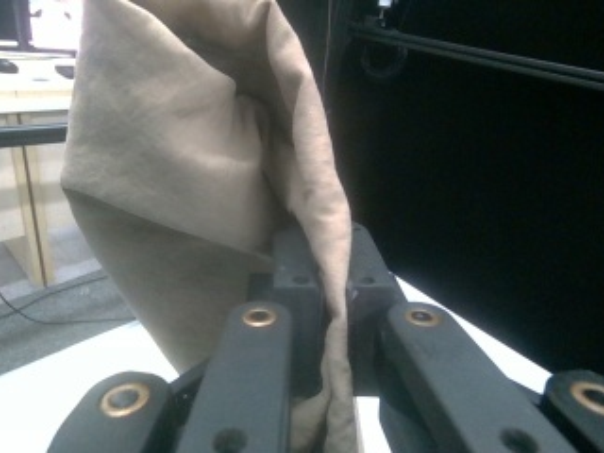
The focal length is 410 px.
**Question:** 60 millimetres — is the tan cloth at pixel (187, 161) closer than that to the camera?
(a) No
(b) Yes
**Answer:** (a) No

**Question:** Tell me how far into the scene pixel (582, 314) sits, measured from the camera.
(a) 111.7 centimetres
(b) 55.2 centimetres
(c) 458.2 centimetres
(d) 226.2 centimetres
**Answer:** (a) 111.7 centimetres

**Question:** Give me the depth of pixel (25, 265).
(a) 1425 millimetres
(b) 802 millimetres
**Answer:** (a) 1425 millimetres

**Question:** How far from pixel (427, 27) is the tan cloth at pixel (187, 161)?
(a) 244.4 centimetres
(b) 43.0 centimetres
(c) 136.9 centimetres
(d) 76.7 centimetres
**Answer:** (c) 136.9 centimetres

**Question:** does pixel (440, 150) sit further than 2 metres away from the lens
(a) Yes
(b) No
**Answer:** (b) No

